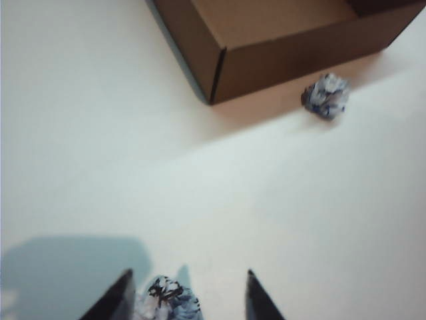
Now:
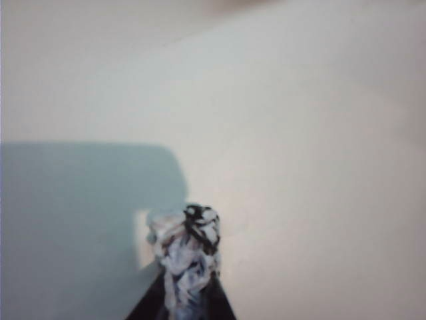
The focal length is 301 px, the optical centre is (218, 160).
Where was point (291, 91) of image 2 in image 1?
[238, 187]
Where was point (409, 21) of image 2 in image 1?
[312, 144]
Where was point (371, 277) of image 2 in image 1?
[290, 306]
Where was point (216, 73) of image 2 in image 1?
[194, 176]
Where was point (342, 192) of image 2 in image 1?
[270, 249]
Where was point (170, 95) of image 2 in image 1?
[166, 189]
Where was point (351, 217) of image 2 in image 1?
[276, 266]
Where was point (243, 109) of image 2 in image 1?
[209, 197]
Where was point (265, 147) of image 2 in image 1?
[222, 220]
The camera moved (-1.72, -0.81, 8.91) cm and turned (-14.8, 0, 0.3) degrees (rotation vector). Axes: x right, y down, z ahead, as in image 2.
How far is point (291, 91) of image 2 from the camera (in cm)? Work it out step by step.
Match in image 1: (238, 187)
Lens distortion: small
Corrected for the turn = (238, 187) rotated by (14.8, 0, -0.3) degrees = (238, 109)
Shift in x = 238 − 291 = -53 px
Pixels from centre = 238 − 218 = 20 px
Depth = (focal length × move right − pixels from centre × move ahead) / shift = (301 × (-1.72) − 20 × 8.91) / (-53) = (-517.72 − 178.2) / (-53) = -695.92 / (-53) = 13.1 cm
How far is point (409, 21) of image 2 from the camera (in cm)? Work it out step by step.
Match in image 1: (312, 144)
Lens distortion: small
Corrected for the turn = (312, 144) rotated by (14.8, 0, -0.3) degrees = (316, 63)
Shift in x = 316 − 409 = -93 px
Pixels from centre = 316 − 218 = 98 px
Depth = (focal length × move right − pixels from centre × move ahead) / shift = (301 × (-1.72) − 98 × 8.91) / (-93) = (-517.72 − 873.18) / (-93) = -1390.9 / (-93) = 15.0 cm
